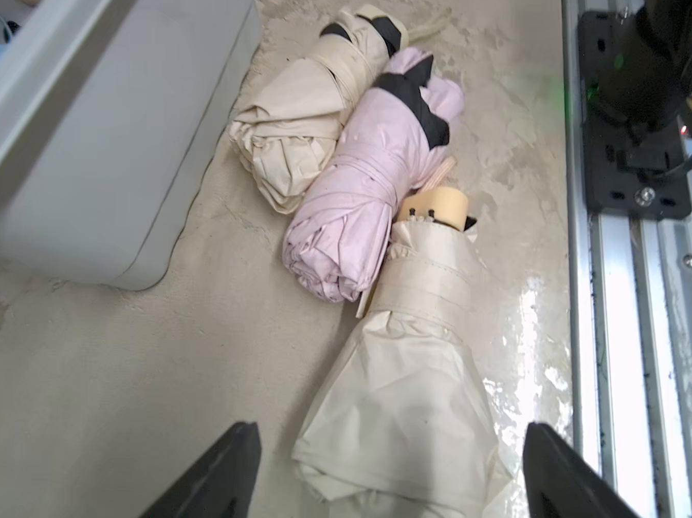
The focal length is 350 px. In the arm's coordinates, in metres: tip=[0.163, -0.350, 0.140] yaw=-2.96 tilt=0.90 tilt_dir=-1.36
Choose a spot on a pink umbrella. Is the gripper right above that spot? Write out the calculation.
Pink umbrella: pixel (394, 139)
Spot straight below the gripper: (398, 430)
Gap right in the picture ≈ -0.002 m
Gap up in the picture ≈ 0.154 m
Picture right, in the arm's axes = (cos(yaw), sin(yaw)) = (cos(-2.96), sin(-2.96)) = (-0.984, -0.181)
Picture up, in the arm's axes = (-sin(yaw), cos(yaw)) = (0.181, -0.984)
Move = gap right * picture right + gap up * picture up = -0.002 * (-0.984, -0.181) + 0.154 * (0.181, -0.984) = (0.030, -0.151) m
Target = tip + move = (0.163, -0.350) + (0.030, -0.151) = (0.193, -0.501) m
Distance to move = sqrt(0.030^2 + (-0.151)^2) = 0.154 m
Lined up (within 0.02 m)? 0.154 >= 0.02, so no
